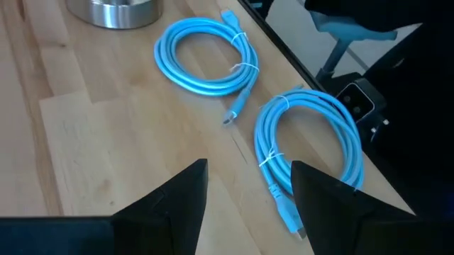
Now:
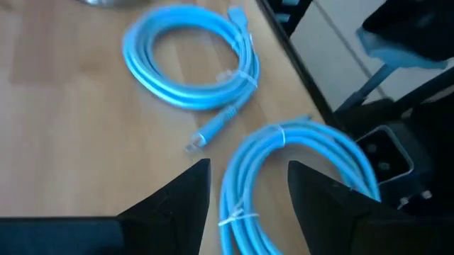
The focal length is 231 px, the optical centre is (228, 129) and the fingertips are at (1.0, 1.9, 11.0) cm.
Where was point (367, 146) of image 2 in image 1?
[344, 98]
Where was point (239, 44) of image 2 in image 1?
[237, 41]
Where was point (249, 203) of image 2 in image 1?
[277, 147]
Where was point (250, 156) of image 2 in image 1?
[270, 118]
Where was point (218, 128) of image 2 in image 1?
[242, 104]
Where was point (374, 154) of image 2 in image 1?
[349, 103]
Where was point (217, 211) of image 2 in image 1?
[255, 159]
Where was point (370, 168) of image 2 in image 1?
[348, 113]
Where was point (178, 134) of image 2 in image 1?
[213, 116]
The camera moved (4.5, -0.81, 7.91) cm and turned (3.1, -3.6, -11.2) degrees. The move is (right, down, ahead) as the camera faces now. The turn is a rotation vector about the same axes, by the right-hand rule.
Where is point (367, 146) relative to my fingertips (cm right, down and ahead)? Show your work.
In image 1: (344, 98)
Lens distortion: small
Without the rotation = (344, 98) rotated by (-3.1, 3.6, 11.2) degrees = (365, 135)
Parallax in y = 135 − 146 = -11 px
Pixels from centre = 135 − 129 = 6 px
Depth = (focal length × move down − pixels from centre × move ahead) / parallax = (231 × (-0.81) − 6 × 7.91) / (-11) = (-187.11 − 47.46) / (-11) = -234.57 / (-11) = 21.3 cm
Right of the camera = (x − centre x) × depth / focal length = (367 − 228) × 21.3 / 231 = 12.8 cm
Down from the camera = (y − centre y) × depth / focal length = (146 − 129) × 21.3 / 231 = 1.6 cm
From the fingertips = (right, down, depth) − fingertips = (12.8, 1.6, 21.3) − (1.0, 1.9, 11.0) = (11.8, -0.3, 10.3) cm
Between the fingers? no
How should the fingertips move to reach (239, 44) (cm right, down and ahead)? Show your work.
In image 1: (237, 41)
Lens distortion: small
Without the rotation = (237, 41) rotated by (-3.1, 3.6, 11.2) degrees = (267, 59)
Parallax in x = 267 − 239 = 28 px
Pixels from centre = 267 − 228 = 39 px
Depth = (focal length × move right − pixels from centre × move ahead) / parallax = (231 × 4.5 − 39 × 7.91) / 28 = (1039.5 − 308.49) / 28 = 731.01 / 28 = 26.1 cm
Right of the camera ≈ 1.2 cm
Down from the camera ≈ -9.8 cm
From the fingertips = (right, down, depth) − fingertips = (1.2, -9.8, 26.1) − (1.0, 1.9, 11.0) = (0.2, -11.7, 15.1) cm
Between the fingers? no
